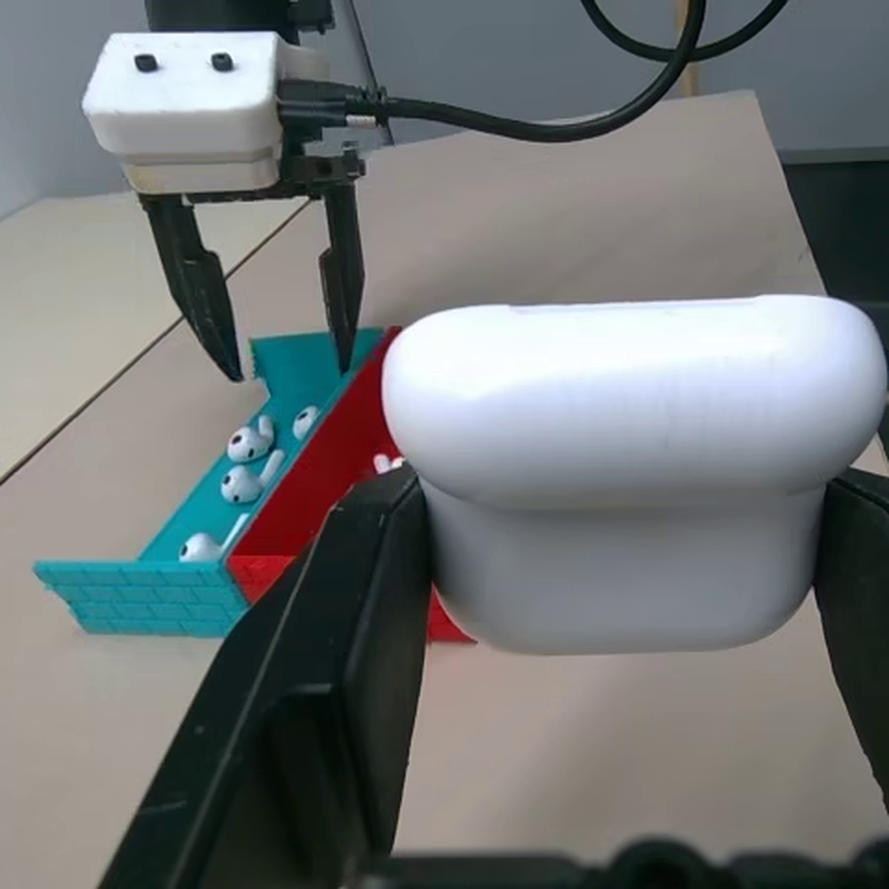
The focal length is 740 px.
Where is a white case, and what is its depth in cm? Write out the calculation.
Pixel: (626, 462)
Edge pixels: (422, 484), (844, 468)
Span in the image = sqrt((844 - 422)^2 + (484 - 468)^2) = 422 px
Real span ≈ 4.4 cm
Distance from the camera = focal length * real span / span in the image = 740 * 4.4 / 422 = 7.7 cm
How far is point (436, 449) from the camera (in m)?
0.073
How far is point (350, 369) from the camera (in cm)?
31.5
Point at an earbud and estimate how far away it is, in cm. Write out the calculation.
Pixel: (247, 445)
Edge pixels: (228, 456), (272, 428)
Span in the image = sqrt((272 - 228)^2 + (456 - 428)^2) = 52 px
Real span ≈ 2.0 cm
Distance from the camera = focal length * real span / span in the image = 740 * 2.0 / 52 = 28.5 cm
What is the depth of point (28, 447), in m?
0.359
